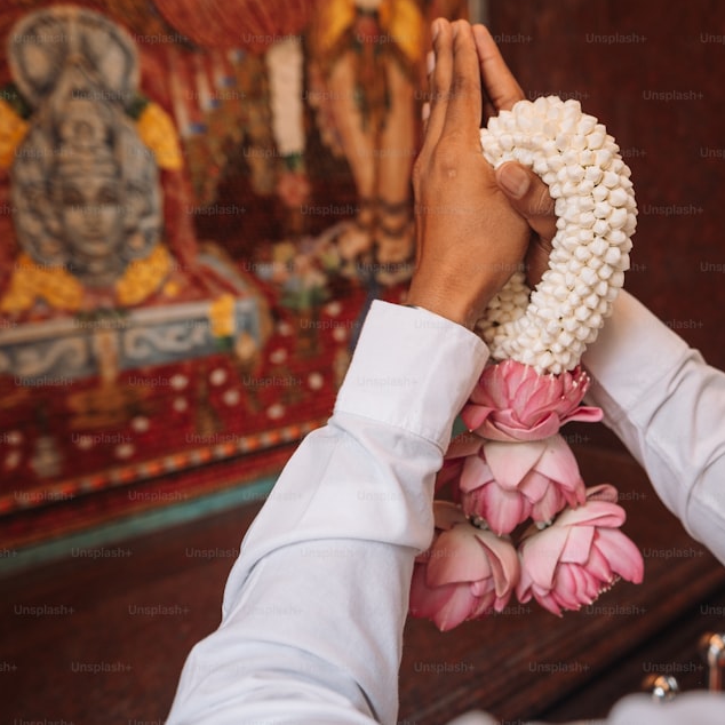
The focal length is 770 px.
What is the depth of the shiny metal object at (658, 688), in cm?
87.8
